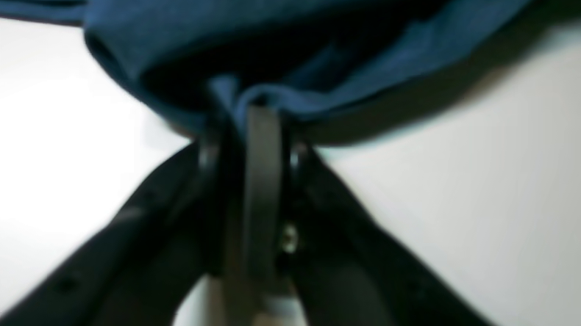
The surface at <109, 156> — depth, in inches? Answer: 5.1 inches
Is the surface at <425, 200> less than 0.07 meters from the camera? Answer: Nope
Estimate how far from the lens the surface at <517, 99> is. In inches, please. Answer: 5.6 inches
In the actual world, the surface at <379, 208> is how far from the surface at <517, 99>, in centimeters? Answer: 6.0 centimeters
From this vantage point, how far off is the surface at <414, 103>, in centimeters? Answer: 13.9 centimeters
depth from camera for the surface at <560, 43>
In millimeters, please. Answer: 148 millimeters
